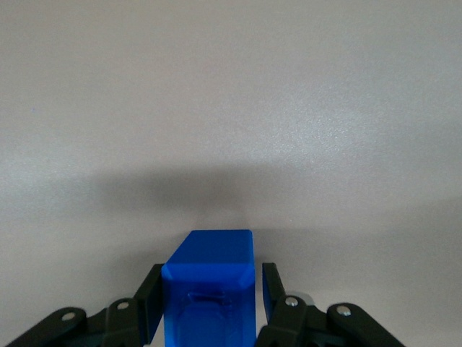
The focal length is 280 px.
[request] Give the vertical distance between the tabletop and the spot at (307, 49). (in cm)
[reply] Around 0 centimetres
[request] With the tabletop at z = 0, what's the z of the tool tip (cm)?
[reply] Around 5 centimetres
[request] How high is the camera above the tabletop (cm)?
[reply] Around 20 centimetres
